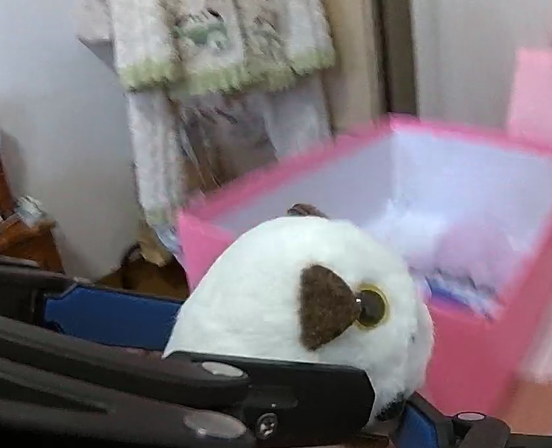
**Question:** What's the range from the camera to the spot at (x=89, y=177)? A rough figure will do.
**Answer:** Estimated at 157 centimetres.

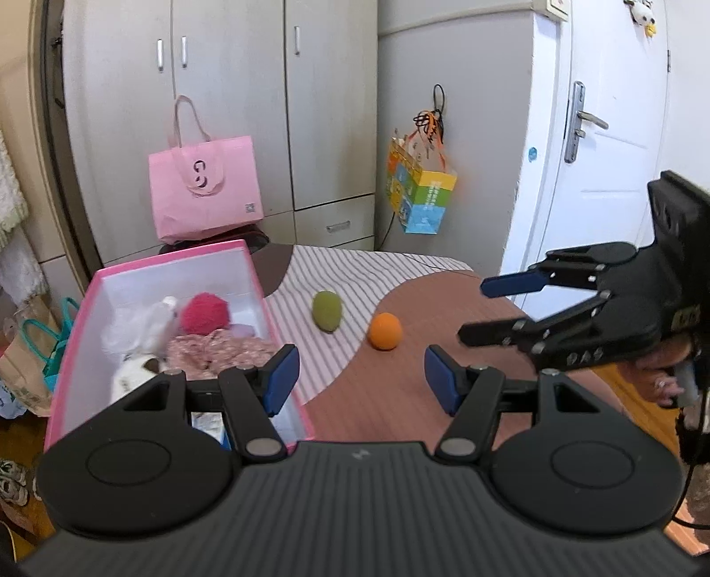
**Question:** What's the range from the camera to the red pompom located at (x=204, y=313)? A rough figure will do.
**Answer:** Estimated at 33 centimetres.

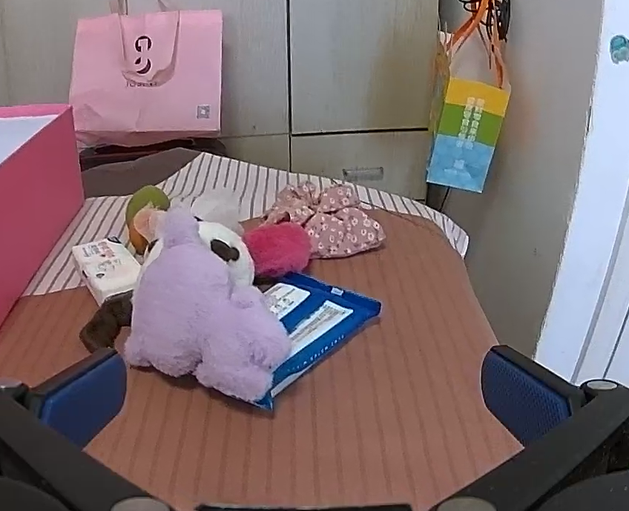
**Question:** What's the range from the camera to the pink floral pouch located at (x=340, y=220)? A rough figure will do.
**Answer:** Estimated at 47 centimetres.

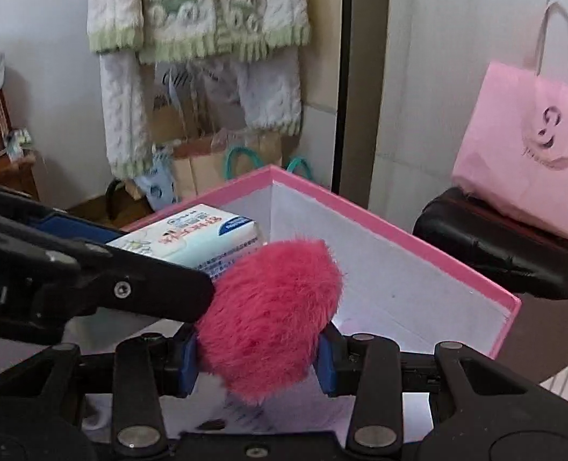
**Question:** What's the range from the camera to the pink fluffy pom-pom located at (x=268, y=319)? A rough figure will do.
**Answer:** Estimated at 11 centimetres.

